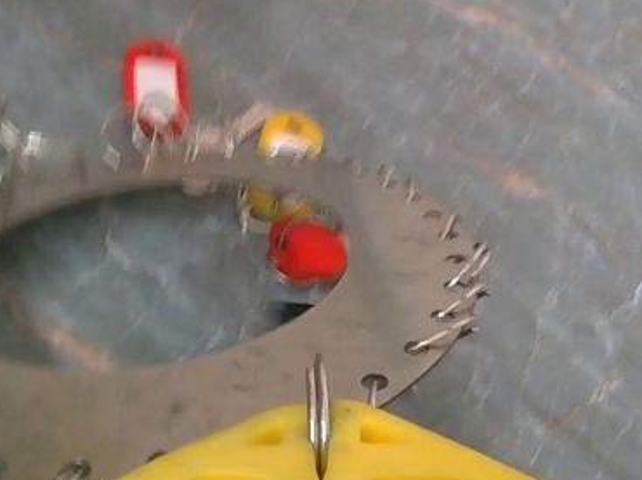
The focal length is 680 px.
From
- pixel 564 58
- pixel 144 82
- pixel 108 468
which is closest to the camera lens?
pixel 108 468

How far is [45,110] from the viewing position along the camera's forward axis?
0.717 feet

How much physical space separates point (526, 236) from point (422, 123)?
6.2 centimetres

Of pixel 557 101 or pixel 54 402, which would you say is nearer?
pixel 54 402

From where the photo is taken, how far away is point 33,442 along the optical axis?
106mm

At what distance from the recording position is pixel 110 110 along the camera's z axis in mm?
227

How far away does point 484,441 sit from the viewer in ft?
0.67

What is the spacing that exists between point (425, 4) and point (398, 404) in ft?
0.69

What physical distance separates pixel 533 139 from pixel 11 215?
0.700 feet

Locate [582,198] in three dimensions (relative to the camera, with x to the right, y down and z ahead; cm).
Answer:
(11.0, -1.8, 28.4)

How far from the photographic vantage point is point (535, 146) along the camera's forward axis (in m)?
0.29

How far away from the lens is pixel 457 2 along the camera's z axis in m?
0.34

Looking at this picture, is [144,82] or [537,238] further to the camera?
[537,238]

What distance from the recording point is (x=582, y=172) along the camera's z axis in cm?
29.4

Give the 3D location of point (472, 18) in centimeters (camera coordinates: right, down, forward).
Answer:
(7.7, -11.3, 33.6)

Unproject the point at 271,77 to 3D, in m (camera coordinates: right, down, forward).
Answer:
(-0.019, -0.064, 0.263)

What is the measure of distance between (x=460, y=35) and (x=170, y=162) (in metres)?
0.18

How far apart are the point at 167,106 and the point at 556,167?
0.17m

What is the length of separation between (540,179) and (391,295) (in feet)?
0.55

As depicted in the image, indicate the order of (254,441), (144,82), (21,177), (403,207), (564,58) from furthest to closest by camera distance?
(564,58)
(144,82)
(21,177)
(403,207)
(254,441)

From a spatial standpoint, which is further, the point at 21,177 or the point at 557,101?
the point at 557,101

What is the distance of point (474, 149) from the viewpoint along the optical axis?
0.28m

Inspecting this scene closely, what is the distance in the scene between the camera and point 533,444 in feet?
0.69
